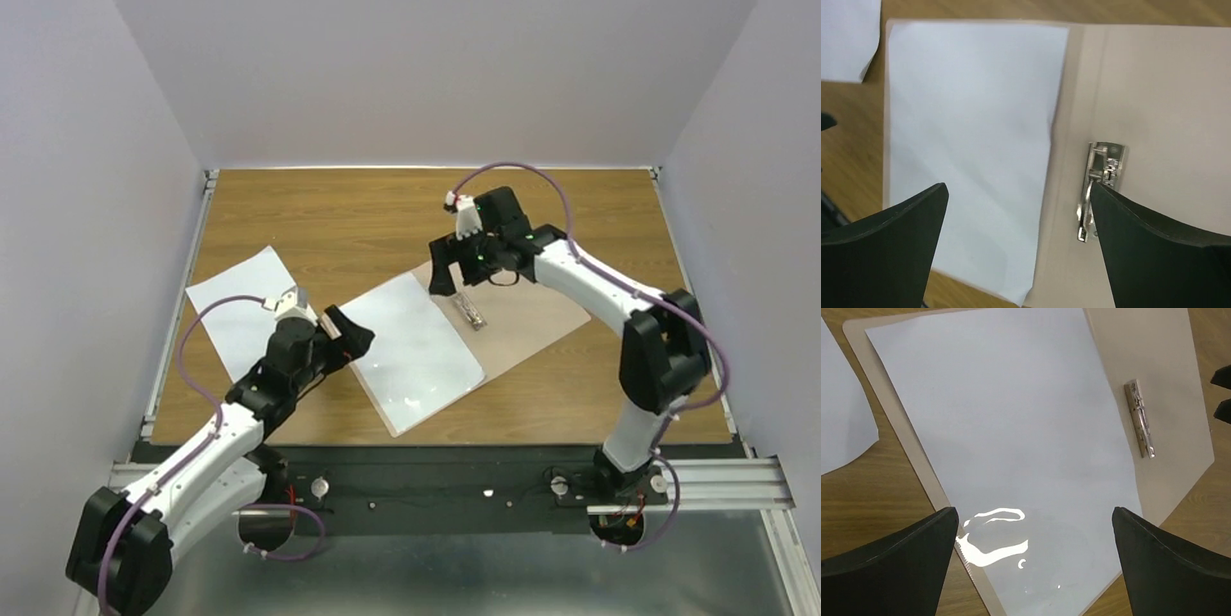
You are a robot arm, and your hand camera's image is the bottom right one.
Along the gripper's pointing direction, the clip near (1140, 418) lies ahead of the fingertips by 20.7cm.
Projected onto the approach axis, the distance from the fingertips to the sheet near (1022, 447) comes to 9.8cm.
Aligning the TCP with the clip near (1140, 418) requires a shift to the right.
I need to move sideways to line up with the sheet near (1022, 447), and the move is 1.4cm to the left.
